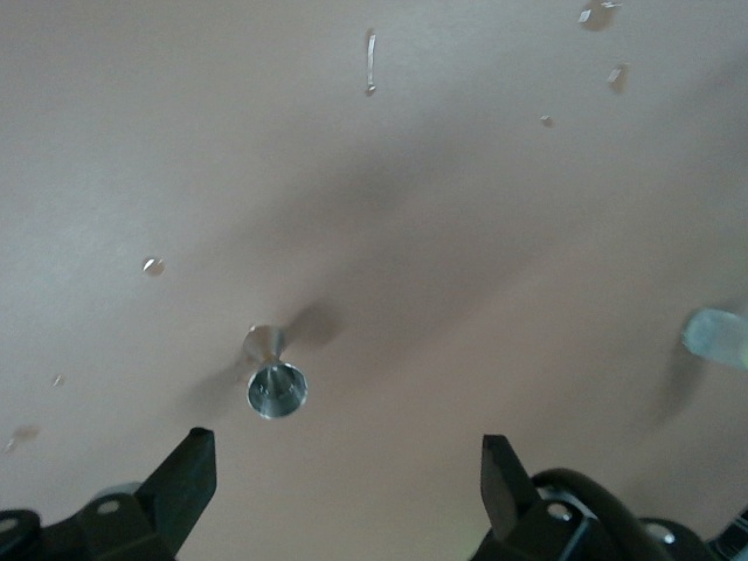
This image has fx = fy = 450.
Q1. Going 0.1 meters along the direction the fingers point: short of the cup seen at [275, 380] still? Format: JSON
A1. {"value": true}

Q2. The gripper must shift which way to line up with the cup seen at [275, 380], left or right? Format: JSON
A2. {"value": "left"}

